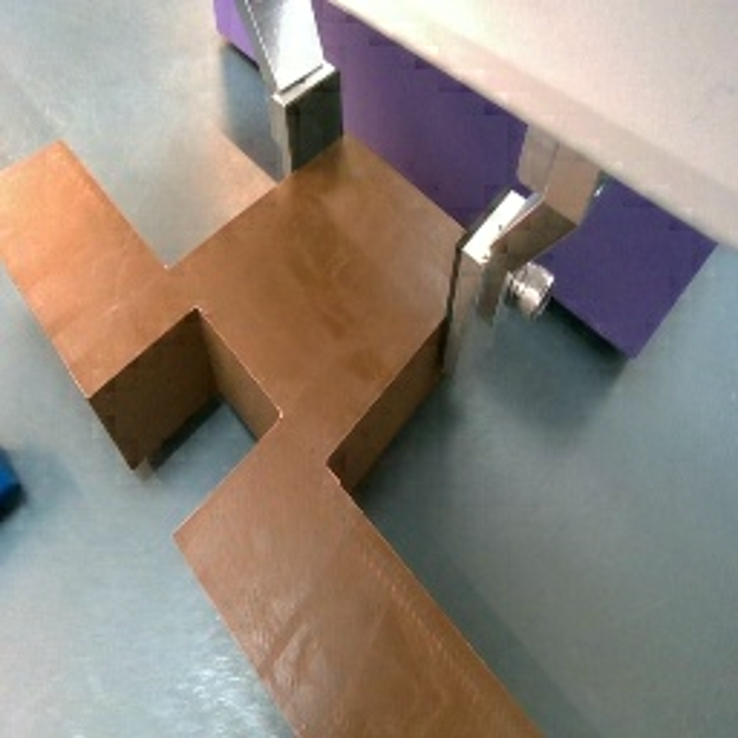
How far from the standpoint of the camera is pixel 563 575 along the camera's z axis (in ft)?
0.424

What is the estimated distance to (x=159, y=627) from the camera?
0.118 meters

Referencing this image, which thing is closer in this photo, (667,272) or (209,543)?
(209,543)

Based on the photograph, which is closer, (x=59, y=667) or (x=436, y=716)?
(x=436, y=716)

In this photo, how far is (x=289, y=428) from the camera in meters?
0.109

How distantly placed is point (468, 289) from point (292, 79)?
0.245ft

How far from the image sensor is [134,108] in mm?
210

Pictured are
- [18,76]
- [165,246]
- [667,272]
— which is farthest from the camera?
[18,76]

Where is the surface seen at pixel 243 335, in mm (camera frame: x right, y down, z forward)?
(-31, -6, 119)

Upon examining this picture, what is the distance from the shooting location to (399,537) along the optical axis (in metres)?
0.132

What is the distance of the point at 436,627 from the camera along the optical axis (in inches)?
3.57

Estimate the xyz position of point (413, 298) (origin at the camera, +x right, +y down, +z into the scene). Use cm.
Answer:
(1.5, -1.5, 12.8)

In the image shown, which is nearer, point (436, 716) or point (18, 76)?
point (436, 716)

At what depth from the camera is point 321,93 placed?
5.68 inches

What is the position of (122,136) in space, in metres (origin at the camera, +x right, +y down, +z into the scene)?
(-0.108, -0.078, 0.201)

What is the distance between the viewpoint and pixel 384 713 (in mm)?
84

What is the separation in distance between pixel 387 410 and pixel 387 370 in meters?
0.010

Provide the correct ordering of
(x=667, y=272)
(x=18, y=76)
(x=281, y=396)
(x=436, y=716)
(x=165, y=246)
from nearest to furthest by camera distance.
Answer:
1. (x=436, y=716)
2. (x=281, y=396)
3. (x=667, y=272)
4. (x=165, y=246)
5. (x=18, y=76)

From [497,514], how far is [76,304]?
130mm

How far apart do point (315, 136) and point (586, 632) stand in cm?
14.1

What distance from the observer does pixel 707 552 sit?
135 mm

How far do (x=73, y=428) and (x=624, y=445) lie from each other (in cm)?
17.8

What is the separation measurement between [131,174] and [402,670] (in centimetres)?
18.3
